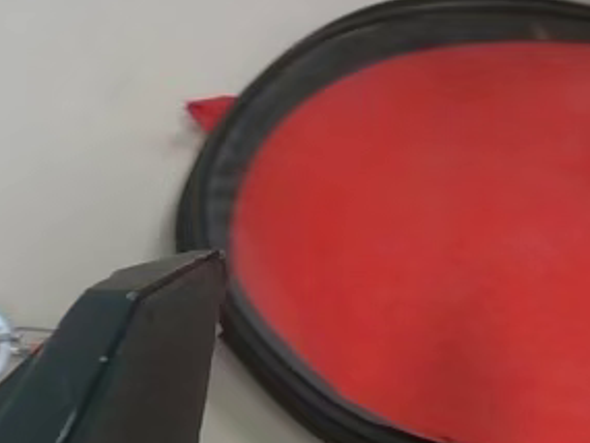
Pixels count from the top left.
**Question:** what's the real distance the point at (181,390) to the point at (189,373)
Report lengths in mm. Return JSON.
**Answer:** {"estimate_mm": 3}

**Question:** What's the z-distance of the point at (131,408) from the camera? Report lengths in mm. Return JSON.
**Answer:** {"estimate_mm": 74}

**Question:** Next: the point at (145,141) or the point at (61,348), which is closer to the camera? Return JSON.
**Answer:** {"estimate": "point at (61,348)"}

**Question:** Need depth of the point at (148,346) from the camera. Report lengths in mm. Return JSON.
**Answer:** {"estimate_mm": 78}

